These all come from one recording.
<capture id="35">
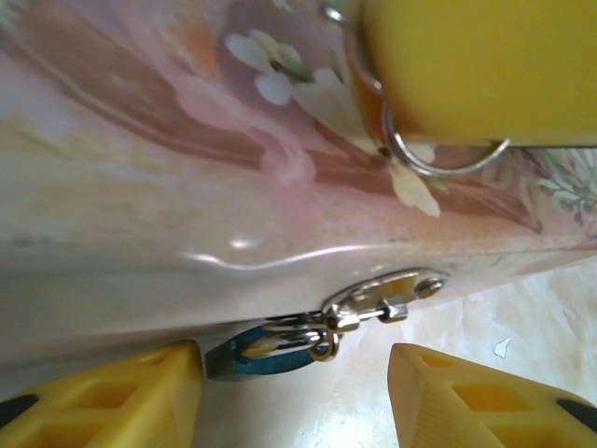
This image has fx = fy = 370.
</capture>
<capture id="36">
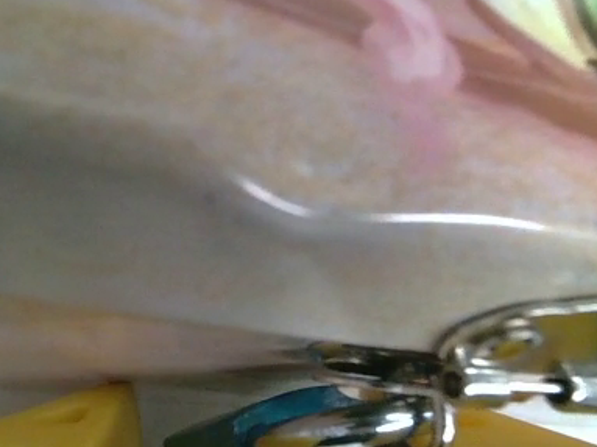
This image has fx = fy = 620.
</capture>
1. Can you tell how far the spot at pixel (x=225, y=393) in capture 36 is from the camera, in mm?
109
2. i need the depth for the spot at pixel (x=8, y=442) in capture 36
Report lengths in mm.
71
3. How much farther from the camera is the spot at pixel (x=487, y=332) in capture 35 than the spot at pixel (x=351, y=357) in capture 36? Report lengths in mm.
103
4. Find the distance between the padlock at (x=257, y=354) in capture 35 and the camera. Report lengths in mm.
89
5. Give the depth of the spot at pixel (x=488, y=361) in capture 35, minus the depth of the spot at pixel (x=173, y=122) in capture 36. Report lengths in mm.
123
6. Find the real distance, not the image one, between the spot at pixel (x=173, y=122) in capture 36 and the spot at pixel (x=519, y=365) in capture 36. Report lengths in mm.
49
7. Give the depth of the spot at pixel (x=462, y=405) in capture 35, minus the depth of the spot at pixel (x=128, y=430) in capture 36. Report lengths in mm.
-23
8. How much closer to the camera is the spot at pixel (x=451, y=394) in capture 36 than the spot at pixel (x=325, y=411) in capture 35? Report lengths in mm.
50
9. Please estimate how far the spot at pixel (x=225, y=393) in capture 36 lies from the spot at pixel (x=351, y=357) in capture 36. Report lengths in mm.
41
